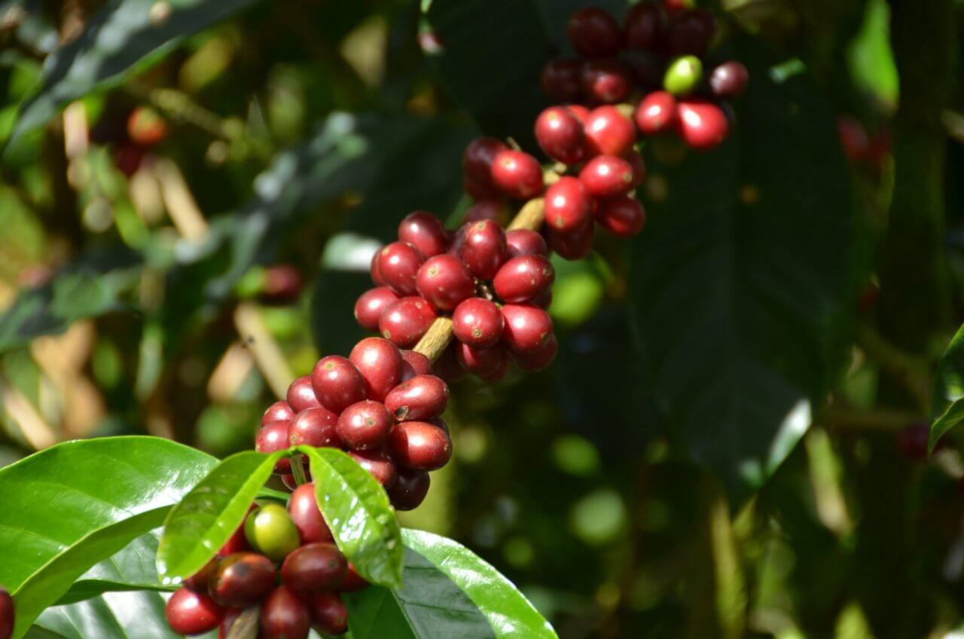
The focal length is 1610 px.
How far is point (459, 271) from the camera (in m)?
0.395
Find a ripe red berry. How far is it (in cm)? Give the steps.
Pixel: (378, 366)
Edge pixels: (369, 337), (384, 398)
Size in the image = sqrt((384 - 369)**2 + (398 - 337)**2) = 63 px
Actual size ~ 1.4 cm
Depth = focal length * actual size / size in the image = 1610 * 1.4 / 63 = 35.8 cm
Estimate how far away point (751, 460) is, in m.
0.521
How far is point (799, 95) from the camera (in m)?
0.550
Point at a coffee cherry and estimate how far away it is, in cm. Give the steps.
Pixel: (314, 569)
Edge pixels: (282, 576), (347, 562)
Size in the image = sqrt((347 - 282)**2 + (576 - 562)**2) = 66 px
Actual size ~ 1.4 cm
Depth = focal length * actual size / size in the image = 1610 * 1.4 / 66 = 34.2 cm
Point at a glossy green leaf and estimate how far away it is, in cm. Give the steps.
Pixel: (358, 515)
Edge pixels: (320, 448), (396, 586)
Size in the image = sqrt((396 - 320)**2 + (586 - 448)**2) = 158 px
Actual size ~ 3.2 cm
Depth = focal length * actual size / size in the image = 1610 * 3.2 / 158 = 32.6 cm
